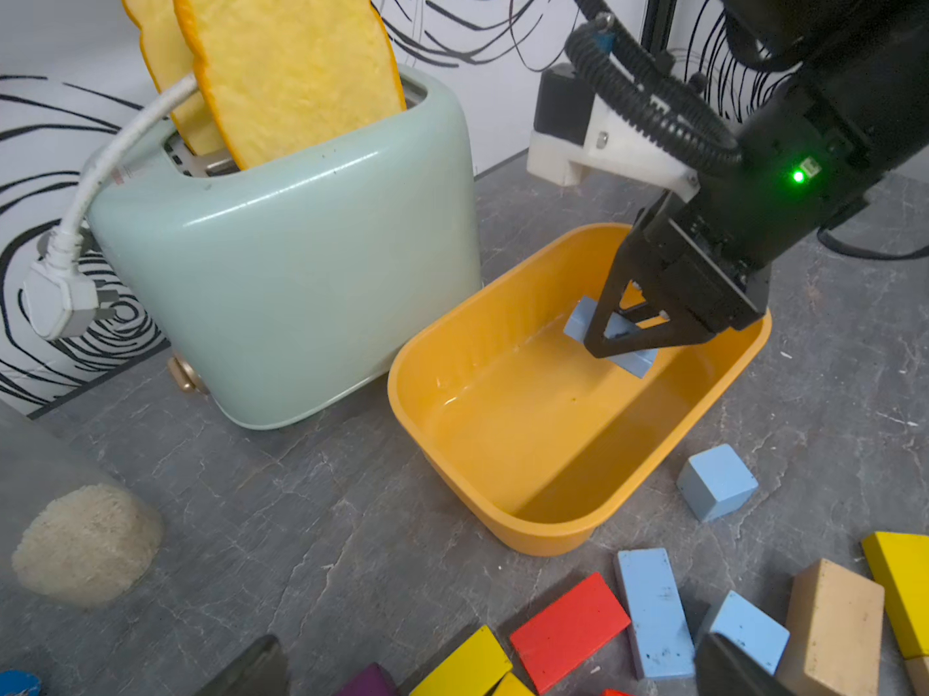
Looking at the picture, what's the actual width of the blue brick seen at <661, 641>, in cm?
Something like 2.8 cm.
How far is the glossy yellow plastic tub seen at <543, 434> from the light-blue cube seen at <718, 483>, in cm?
The distance is about 11.4 cm.
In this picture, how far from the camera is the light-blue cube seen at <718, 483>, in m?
Roughly 0.261 m.
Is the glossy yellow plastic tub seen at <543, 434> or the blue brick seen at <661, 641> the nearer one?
The blue brick is closer to the camera.
